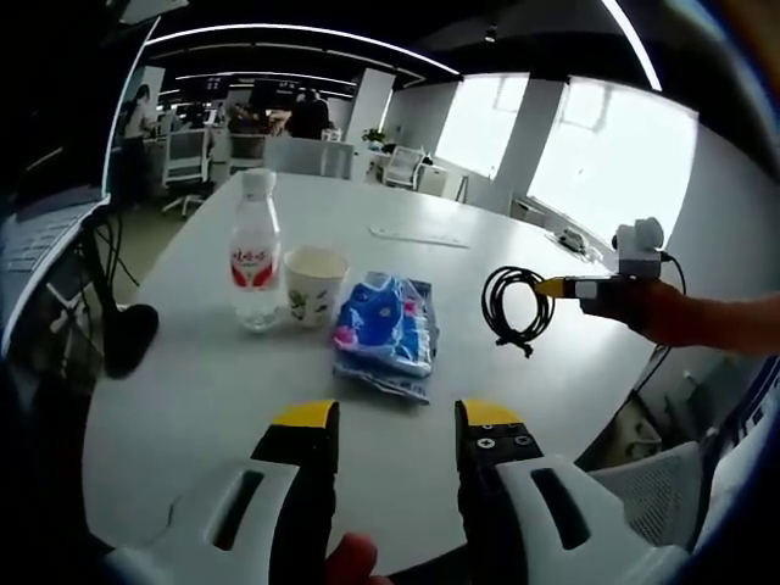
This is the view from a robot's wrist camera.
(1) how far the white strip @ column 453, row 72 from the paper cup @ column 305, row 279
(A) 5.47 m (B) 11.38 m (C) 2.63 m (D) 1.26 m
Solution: (A)
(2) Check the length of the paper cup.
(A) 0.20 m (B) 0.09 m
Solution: (B)
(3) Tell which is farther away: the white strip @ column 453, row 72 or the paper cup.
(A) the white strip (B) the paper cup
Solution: (A)
